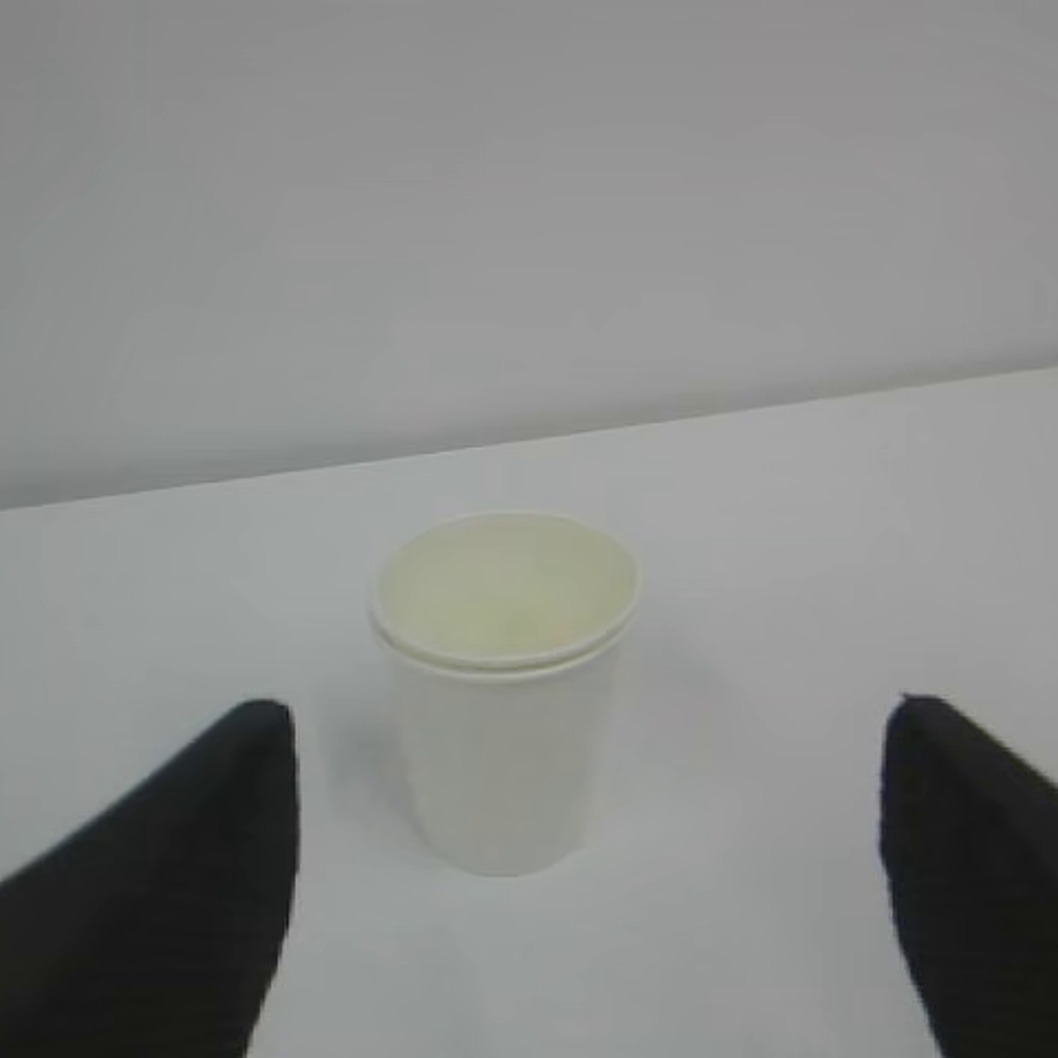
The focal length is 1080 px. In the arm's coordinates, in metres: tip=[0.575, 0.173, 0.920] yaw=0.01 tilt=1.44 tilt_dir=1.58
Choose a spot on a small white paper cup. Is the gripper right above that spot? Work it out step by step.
Small white paper cup: pixel (508, 686)
Where the gripper would land: below the picture
Offset right in the picture ≈ -0.014 m
Offset up in the picture ≈ 0.121 m
Picture right, in the arm's axes = (cos(yaw), sin(yaw)) = (cos(0.01), sin(0.01)) = (1.000, 0.010)
Picture up, in the arm's axes = (-sin(yaw), cos(yaw)) = (-0.010, 1.000)
Move = offset right × picture right + offset up × picture up = -0.014 × (1.000, 0.010) + 0.121 × (-0.010, 1.000) = (-0.015, 0.121) m
Target = tip + move = (0.575, 0.173) + (-0.015, 0.121) = (0.560, 0.294) m
Length of the move = √((-0.015)² + 0.121²) = 0.122 m
Lined up (within 0.02 m)? 0.122 ≥ 0.02, so no
